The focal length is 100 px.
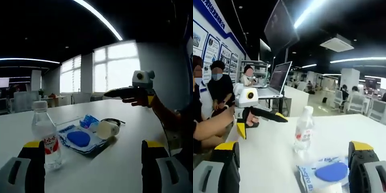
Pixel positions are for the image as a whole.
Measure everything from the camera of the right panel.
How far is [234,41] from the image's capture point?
2727 millimetres

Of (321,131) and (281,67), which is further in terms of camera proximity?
(281,67)

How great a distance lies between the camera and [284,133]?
1.497 feet

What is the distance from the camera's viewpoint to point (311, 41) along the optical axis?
336.2cm

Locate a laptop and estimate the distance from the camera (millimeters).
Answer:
(275, 80), 792 millimeters

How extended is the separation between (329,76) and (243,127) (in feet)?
19.062

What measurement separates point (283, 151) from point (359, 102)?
297.9cm

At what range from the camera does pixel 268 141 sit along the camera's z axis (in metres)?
0.375

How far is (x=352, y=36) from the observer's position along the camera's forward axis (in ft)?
7.144

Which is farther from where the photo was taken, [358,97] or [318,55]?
[318,55]

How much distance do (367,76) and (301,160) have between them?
5870mm

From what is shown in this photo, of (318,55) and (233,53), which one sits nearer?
(233,53)

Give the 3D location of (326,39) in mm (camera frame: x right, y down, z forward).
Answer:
(1232, -1952, 2725)

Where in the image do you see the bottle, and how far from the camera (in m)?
(303,130), 0.288 m

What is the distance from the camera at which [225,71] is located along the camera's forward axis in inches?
100.29

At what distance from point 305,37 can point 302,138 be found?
147.56 inches

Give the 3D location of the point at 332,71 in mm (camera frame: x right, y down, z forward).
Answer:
(2618, -1540, 5377)

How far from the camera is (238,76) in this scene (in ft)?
13.604

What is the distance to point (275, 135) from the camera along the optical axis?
430 mm
